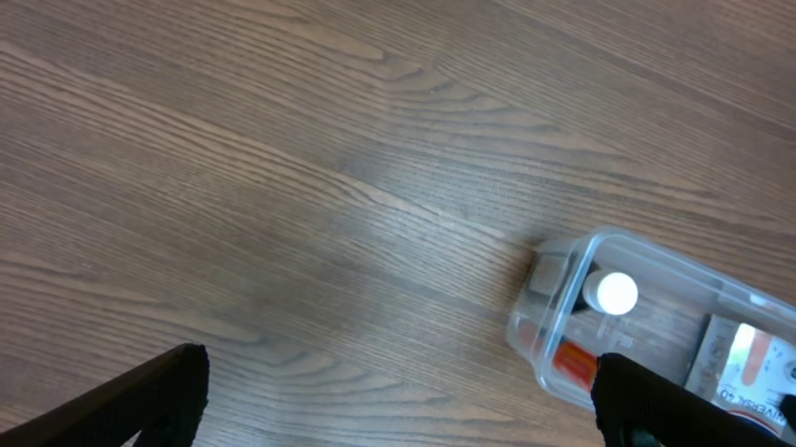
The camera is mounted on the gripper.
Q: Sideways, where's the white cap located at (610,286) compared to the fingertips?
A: 5.7in right
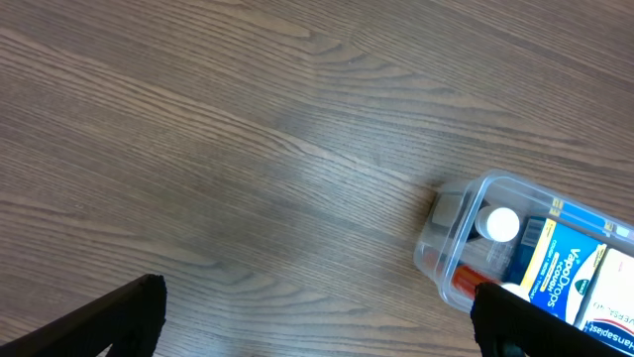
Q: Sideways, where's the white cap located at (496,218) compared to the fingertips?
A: 6.0in right
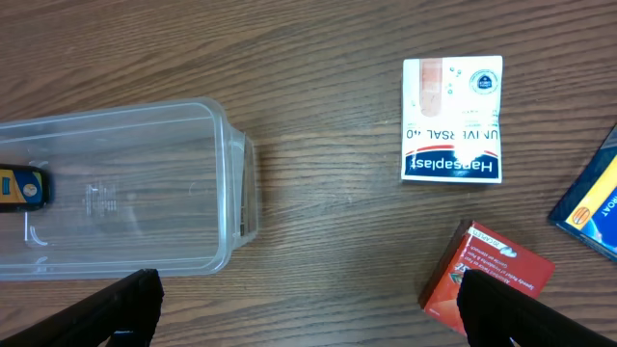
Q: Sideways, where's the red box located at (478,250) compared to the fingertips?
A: 5.5in right
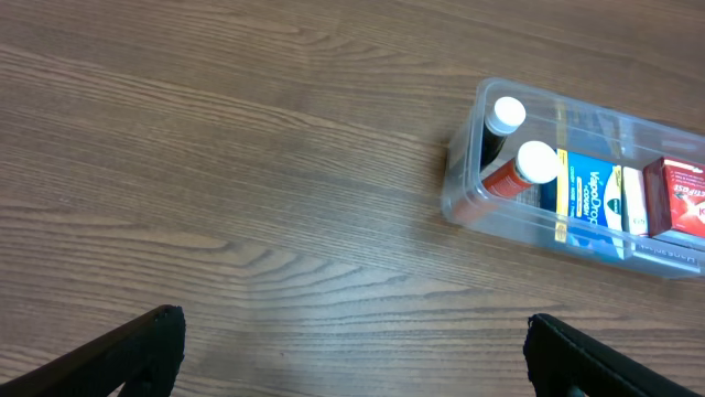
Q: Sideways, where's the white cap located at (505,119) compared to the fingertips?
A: 5.2in right
